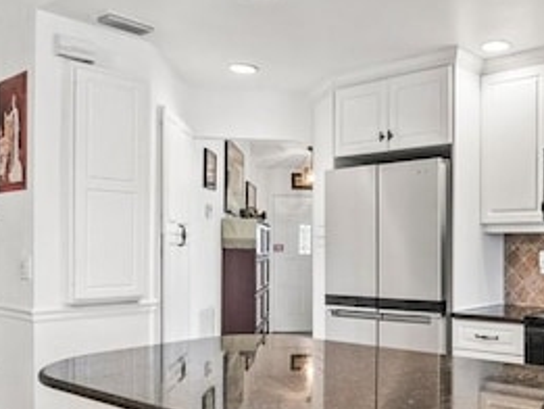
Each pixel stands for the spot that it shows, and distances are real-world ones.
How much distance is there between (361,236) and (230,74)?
1429 mm

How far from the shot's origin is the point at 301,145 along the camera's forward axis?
4.63 m

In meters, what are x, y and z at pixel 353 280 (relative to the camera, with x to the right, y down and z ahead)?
(0.51, 0.47, 3.59)

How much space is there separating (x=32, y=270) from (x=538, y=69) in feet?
9.14

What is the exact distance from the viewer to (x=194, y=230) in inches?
172

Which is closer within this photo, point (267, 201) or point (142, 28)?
point (142, 28)

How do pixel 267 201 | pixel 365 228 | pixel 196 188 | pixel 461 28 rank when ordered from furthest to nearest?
pixel 267 201 > pixel 196 188 > pixel 365 228 > pixel 461 28

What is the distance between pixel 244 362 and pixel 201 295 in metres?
2.80

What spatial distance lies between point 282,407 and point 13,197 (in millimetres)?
2453

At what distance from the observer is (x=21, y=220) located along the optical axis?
10.7 feet

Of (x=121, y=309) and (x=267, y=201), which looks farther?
(x=267, y=201)

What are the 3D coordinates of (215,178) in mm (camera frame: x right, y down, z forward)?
(-372, -183, 4777)

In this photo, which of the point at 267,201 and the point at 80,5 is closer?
the point at 80,5

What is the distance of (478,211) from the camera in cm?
330

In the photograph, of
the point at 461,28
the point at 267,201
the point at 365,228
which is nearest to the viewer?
the point at 461,28

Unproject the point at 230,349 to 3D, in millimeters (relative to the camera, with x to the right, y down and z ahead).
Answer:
(-117, 468, 1950)

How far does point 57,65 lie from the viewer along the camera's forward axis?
128 inches

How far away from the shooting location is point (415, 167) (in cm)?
327

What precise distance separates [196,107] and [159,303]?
1.56m

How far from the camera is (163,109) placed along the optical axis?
3.71m

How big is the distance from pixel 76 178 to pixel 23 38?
0.68 meters

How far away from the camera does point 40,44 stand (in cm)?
319

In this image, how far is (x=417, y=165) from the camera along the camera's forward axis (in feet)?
10.7
